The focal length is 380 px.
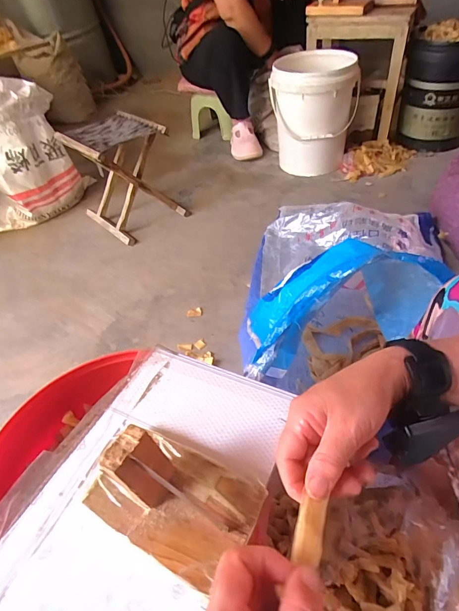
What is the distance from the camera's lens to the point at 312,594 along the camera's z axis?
0.197 meters

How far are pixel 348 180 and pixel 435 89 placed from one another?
1.469 ft

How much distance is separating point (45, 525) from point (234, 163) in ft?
4.968

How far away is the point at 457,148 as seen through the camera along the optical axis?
1505 millimetres

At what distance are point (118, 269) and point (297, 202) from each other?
66.3cm

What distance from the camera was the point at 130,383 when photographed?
17.05 inches

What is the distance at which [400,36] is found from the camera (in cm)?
132.4

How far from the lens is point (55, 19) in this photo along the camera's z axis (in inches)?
86.57

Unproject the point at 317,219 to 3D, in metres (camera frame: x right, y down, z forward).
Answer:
(0.249, -0.241, 1.074)

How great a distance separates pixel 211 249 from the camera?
1198 mm

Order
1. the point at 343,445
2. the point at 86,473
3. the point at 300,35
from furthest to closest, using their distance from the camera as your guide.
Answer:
the point at 300,35 > the point at 86,473 > the point at 343,445

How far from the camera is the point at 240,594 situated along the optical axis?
0.196 m

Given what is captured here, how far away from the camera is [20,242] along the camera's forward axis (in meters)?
1.349

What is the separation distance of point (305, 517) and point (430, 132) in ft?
5.336

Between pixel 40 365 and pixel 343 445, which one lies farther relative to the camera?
pixel 40 365

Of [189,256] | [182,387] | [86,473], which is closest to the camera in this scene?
[86,473]

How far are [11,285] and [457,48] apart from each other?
164.0 cm

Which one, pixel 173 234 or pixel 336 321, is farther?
pixel 173 234

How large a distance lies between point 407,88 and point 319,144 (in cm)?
39.4

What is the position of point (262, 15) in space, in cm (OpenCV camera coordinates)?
(13.4, -113.8, 154.8)

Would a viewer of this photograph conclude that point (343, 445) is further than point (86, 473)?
No

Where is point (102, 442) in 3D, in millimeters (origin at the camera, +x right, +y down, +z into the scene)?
(-129, 141, 382)

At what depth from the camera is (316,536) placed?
0.239 m
